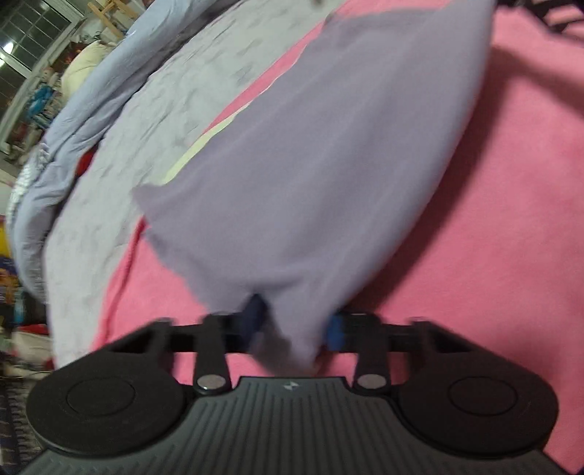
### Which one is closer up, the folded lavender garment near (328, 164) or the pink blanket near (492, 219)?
pink blanket

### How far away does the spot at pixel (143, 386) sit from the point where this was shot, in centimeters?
5.3

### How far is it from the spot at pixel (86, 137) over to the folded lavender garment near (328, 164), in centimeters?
72.2

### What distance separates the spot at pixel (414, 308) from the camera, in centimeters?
12.2

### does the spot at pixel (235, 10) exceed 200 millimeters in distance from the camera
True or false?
true

